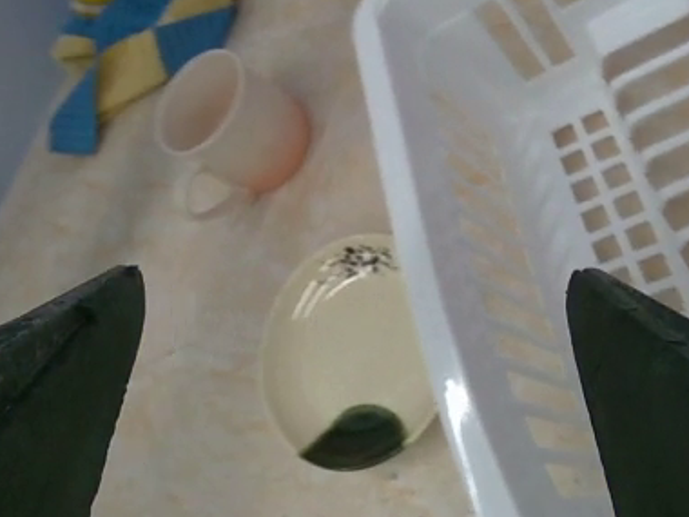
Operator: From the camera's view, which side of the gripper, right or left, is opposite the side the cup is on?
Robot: Right
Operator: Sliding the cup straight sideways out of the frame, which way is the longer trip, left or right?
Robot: Right
